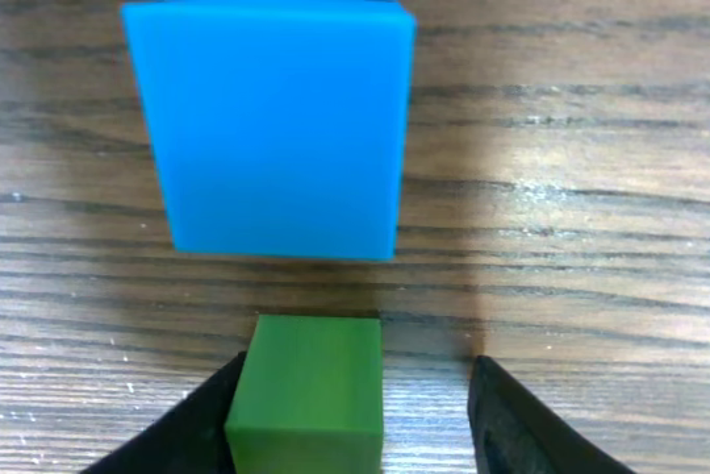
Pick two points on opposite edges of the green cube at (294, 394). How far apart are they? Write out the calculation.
Real size ≈ 2.5 cm
Edges: (234, 394), (383, 394)
Size in pixels = 383 − 234 = 149 px
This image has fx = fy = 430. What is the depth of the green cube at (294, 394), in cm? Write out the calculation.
Depth = focal length × real size / size in pixels = 430 × 2.5 / 149 = 7.2 cm
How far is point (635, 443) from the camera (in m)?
0.113
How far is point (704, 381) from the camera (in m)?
0.100
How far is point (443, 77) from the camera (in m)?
0.066
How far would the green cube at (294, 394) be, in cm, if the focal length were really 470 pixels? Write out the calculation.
Depth = focal length × real size / size in pixels = 470 × 2.5 / 149 = 7.9 cm
